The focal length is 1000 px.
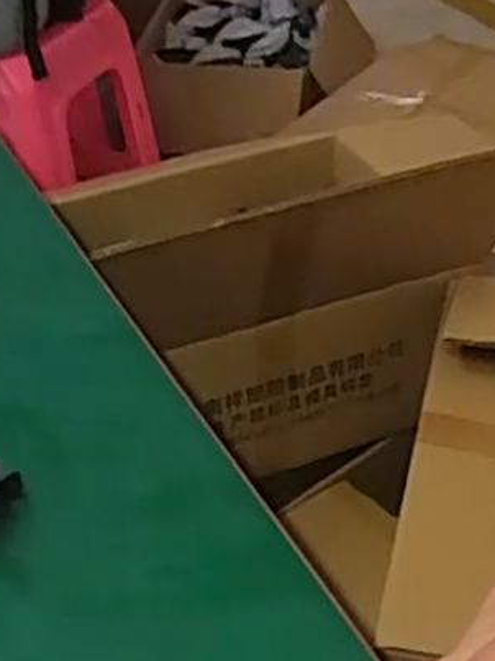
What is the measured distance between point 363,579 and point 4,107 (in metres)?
0.824

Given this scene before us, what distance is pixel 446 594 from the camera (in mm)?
800

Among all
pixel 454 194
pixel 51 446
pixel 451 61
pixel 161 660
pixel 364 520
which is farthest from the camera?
pixel 451 61

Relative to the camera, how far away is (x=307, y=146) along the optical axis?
129.5 centimetres

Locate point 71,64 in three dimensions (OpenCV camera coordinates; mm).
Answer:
(-237, -351, 1439)

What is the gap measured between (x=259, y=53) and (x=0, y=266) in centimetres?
147.8

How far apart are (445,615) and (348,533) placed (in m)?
0.260

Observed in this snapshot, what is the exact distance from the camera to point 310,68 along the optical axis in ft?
6.305

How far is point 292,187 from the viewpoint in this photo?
4.266 ft

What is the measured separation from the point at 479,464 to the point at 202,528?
511 millimetres

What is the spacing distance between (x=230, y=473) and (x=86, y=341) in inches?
4.60

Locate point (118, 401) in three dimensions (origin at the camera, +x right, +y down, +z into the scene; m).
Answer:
(-0.058, 0.032, 0.453)

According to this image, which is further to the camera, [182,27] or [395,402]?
[182,27]

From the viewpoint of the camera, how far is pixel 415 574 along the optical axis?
813 mm

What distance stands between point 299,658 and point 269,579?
1.48 inches

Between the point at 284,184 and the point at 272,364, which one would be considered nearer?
the point at 272,364

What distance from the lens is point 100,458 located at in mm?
428

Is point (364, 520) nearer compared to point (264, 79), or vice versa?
point (364, 520)

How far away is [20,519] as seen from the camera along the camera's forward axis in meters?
0.398

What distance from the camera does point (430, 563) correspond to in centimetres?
81.5

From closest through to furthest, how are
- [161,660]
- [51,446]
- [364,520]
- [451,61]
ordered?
[161,660] < [51,446] < [364,520] < [451,61]

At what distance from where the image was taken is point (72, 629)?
0.352 metres

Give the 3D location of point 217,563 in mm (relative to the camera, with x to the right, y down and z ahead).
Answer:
(-12, 89, 377)
